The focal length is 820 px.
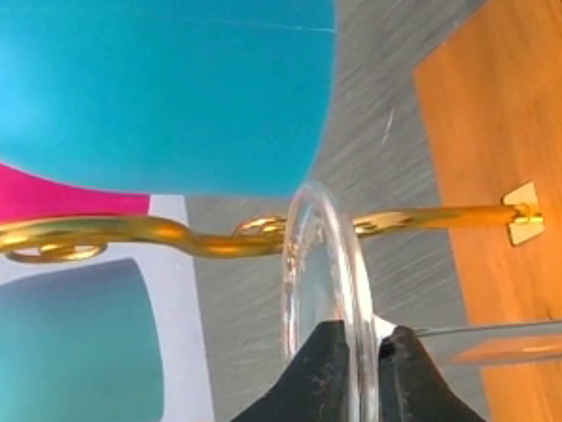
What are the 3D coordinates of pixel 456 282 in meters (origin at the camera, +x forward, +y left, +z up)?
(0.461, -0.102, -0.041)

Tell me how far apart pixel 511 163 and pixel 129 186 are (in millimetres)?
222

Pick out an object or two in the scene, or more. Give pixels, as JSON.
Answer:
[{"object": "blue glass", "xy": [97, 38]}]

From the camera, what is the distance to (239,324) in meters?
0.784

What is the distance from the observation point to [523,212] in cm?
37.2

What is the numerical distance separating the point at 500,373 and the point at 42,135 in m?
0.273

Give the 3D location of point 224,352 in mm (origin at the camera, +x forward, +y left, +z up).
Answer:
(827, 54, -142)

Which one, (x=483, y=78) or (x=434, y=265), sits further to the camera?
(x=434, y=265)

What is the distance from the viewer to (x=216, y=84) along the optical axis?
0.645 ft

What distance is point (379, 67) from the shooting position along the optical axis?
0.529 meters

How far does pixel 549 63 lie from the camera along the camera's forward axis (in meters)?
0.355

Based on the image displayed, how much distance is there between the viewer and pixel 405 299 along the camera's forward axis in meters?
0.511

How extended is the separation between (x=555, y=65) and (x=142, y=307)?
0.694 feet

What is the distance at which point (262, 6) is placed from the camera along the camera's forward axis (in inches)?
7.79

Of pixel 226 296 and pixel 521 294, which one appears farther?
pixel 226 296

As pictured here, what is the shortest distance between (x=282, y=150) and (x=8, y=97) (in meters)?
0.065

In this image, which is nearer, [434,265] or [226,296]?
[434,265]

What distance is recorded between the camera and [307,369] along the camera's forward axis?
0.112m
